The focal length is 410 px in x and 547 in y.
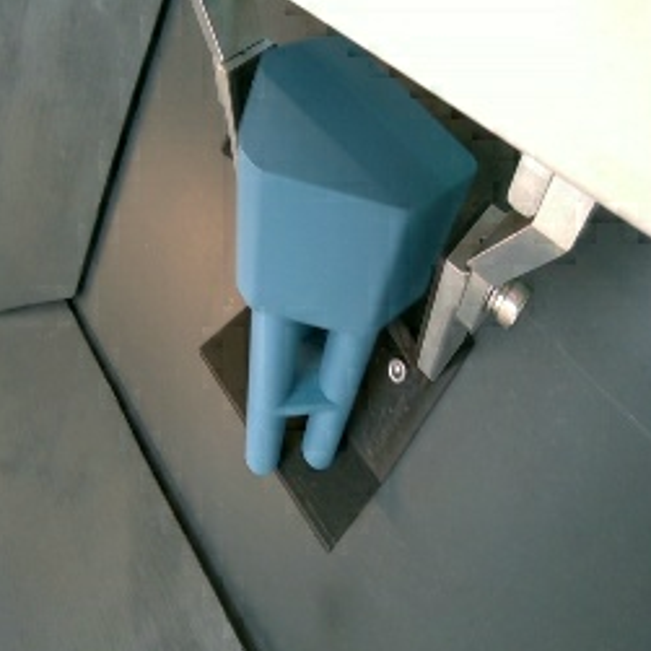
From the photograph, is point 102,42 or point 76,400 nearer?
point 102,42

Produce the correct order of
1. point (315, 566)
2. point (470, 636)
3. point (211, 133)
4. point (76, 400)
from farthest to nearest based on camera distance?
point (76, 400), point (211, 133), point (315, 566), point (470, 636)

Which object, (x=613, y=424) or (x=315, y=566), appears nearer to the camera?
(x=613, y=424)

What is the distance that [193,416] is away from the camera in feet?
1.026

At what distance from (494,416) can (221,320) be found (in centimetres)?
18.6

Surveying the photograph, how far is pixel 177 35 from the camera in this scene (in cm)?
29.9

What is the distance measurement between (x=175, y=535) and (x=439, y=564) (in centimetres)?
20.2

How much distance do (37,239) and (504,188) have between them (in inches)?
14.91

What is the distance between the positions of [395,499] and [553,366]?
9.9 centimetres

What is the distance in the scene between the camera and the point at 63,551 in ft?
1.000

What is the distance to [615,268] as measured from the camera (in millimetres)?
173

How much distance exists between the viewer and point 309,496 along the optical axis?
22.0cm

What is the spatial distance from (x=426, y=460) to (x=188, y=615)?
199 millimetres

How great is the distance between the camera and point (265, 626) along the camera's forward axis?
0.286 meters

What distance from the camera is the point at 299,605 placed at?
0.269 metres

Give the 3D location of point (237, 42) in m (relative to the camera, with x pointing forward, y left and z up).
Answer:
(0.141, 0.031, 0.074)

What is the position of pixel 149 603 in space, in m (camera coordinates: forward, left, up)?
(0.293, 0.130, -0.153)

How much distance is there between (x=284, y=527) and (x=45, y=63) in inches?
12.42

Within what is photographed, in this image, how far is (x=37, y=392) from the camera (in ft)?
1.160

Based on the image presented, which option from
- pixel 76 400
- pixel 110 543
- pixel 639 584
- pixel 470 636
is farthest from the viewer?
pixel 76 400

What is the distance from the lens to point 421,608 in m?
0.225

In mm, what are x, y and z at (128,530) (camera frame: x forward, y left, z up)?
(311, 154, -120)

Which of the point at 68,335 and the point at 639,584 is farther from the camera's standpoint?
the point at 68,335
